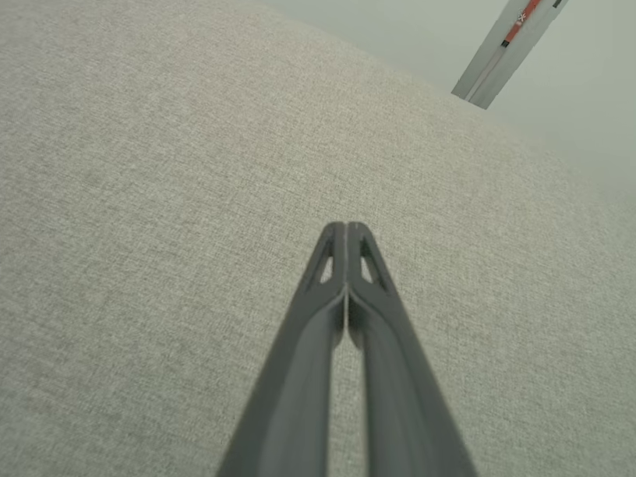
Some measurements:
Looking through the camera, the point at x=184, y=41 is about 28.1 centimetres away.
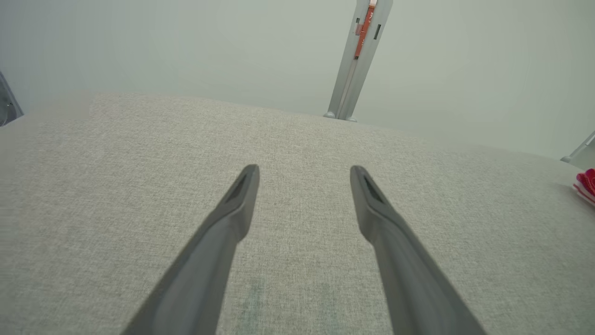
Looking through the camera, the point at x=200, y=205 is about 19.5 centimetres away.
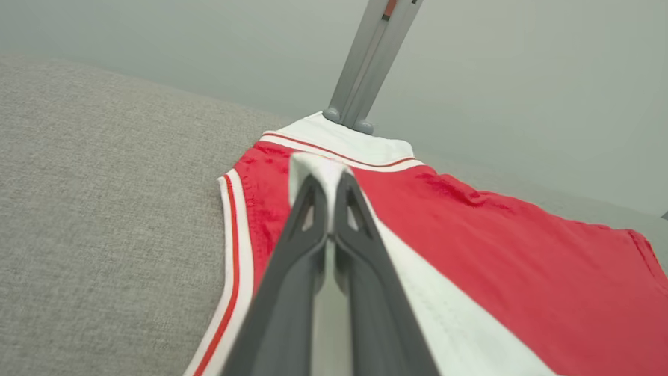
Looking through the camera, the point at x=563, y=180 is about 86.7 centimetres away.
